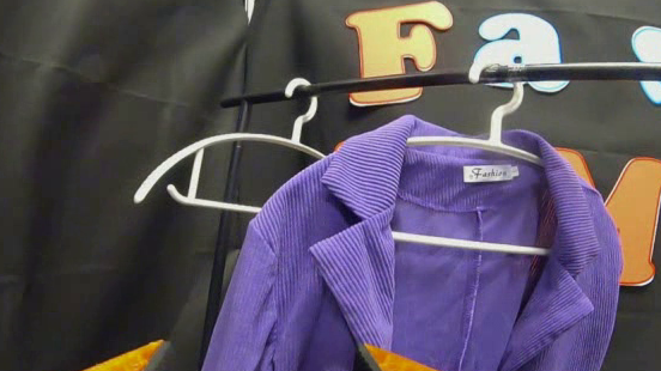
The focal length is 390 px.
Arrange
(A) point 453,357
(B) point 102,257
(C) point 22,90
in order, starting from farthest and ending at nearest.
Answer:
(B) point 102,257
(C) point 22,90
(A) point 453,357

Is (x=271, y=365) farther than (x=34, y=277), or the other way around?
(x=34, y=277)

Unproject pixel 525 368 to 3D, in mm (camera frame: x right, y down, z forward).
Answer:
(165, 166, 250)

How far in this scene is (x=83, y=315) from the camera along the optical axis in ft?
1.787

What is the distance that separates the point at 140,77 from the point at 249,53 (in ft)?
1.425

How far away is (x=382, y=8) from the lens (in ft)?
2.932

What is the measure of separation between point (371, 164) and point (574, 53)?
82.7 centimetres

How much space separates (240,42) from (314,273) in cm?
95.7

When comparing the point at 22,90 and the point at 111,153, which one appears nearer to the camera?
the point at 22,90

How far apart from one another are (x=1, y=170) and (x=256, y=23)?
875 mm

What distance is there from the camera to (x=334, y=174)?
0.291 meters

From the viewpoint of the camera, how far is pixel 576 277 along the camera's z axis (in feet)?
0.808

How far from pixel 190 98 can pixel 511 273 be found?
2.587 ft

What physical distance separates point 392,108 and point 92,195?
0.672 metres

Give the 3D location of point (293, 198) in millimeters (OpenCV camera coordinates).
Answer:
(-29, 11, 302)

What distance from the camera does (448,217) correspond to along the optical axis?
31.6 centimetres

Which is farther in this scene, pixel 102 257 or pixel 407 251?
pixel 102 257

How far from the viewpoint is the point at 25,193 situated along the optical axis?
0.443 metres

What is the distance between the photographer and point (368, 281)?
27.4 cm

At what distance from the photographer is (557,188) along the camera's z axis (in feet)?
0.884

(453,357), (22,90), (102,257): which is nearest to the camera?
(453,357)

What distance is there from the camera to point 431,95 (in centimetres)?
85.3

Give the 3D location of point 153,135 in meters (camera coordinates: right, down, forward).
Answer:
(-0.361, -0.116, 0.720)
